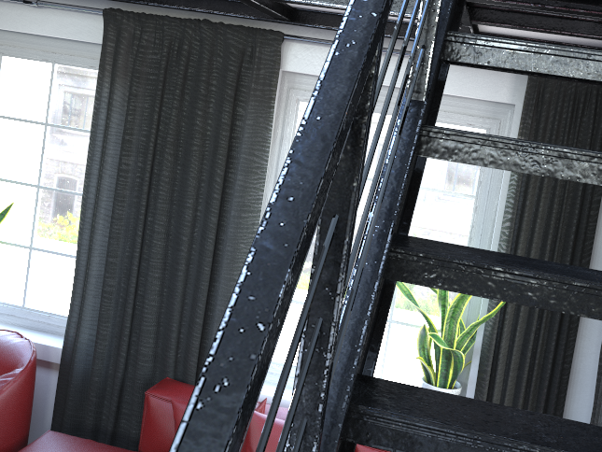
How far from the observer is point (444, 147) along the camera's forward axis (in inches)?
52.8

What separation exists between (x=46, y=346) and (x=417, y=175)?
343 cm

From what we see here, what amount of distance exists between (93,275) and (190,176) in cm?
73

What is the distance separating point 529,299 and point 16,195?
3.93 metres

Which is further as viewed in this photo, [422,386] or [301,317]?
[422,386]

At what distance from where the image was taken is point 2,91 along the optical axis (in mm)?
4553

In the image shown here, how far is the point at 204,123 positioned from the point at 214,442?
11.8 feet

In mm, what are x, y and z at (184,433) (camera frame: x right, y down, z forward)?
(-69, 124, 505)

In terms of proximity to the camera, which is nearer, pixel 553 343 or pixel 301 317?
pixel 301 317

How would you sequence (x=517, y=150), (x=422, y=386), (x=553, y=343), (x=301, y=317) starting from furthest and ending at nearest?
(x=422, y=386) > (x=553, y=343) > (x=517, y=150) > (x=301, y=317)

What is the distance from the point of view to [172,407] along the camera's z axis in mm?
3929

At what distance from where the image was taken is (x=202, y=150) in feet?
13.3

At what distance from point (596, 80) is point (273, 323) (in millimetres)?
1092

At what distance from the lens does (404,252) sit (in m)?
1.18

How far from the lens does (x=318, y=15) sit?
12.8 ft

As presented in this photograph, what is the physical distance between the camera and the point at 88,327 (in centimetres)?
429

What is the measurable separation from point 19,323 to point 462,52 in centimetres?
376

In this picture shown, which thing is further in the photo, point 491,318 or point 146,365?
point 146,365

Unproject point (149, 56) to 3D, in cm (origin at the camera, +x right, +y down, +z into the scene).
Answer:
(-75, -84, 407)

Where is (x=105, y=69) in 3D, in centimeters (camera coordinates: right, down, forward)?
(-98, -78, 414)

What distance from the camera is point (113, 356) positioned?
432 centimetres

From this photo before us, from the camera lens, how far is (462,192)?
4.02m

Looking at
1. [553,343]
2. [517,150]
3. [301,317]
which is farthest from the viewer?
[553,343]
